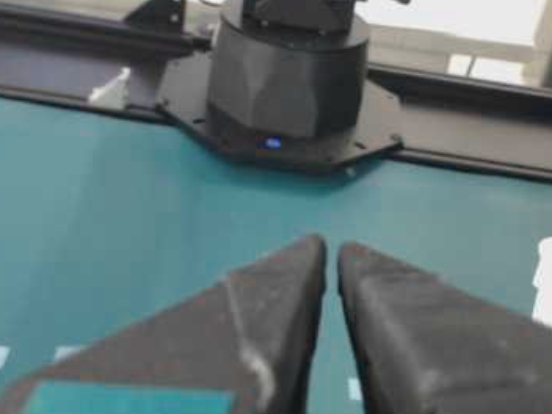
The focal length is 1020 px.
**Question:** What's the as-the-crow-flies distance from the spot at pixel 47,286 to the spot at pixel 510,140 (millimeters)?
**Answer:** 462 millimeters

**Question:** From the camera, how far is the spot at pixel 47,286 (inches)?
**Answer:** 25 inches

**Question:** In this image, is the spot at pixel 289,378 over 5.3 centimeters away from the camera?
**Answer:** yes

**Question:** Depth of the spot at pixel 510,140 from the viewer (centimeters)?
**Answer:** 91 centimeters

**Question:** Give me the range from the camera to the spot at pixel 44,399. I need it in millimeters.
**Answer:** 86 millimeters

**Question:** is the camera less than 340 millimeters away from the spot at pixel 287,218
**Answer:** no

